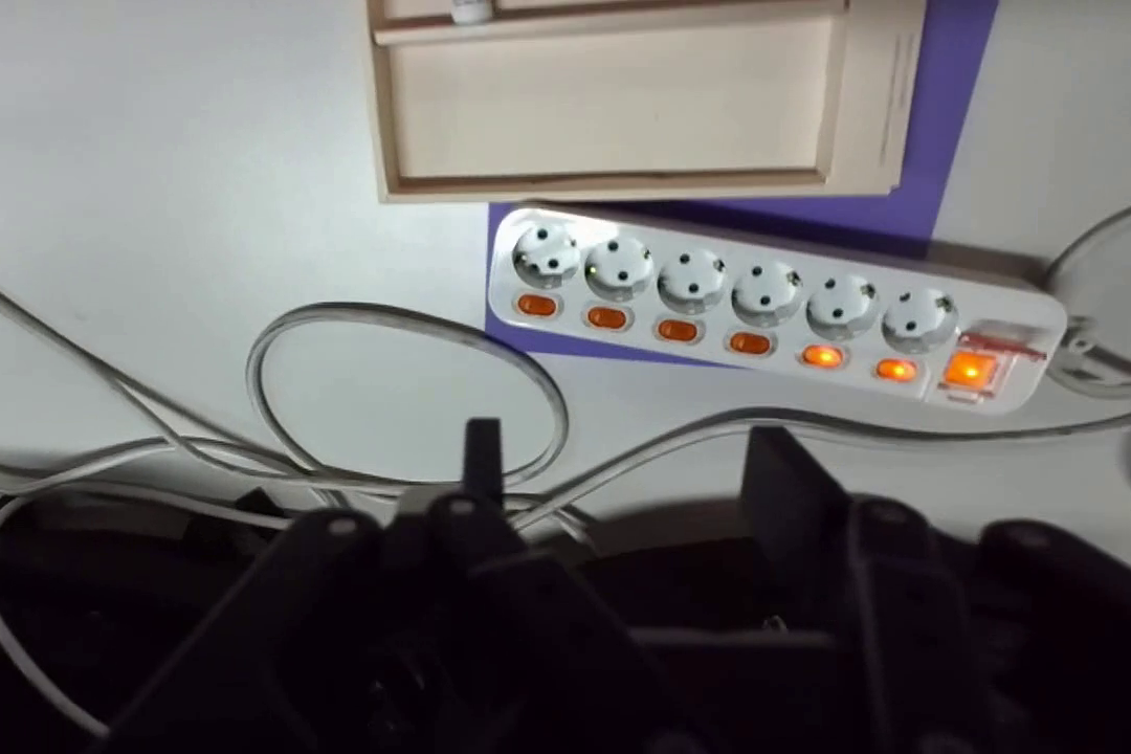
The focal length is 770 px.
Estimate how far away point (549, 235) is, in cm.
44.6
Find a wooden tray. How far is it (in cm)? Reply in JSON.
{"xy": [867, 115], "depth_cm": 40.5}
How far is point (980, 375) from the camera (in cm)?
43.2
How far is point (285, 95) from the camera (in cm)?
45.0
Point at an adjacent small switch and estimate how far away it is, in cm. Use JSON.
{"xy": [895, 369], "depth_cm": 44.2}
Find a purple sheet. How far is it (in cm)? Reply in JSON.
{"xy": [944, 135], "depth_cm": 41.7}
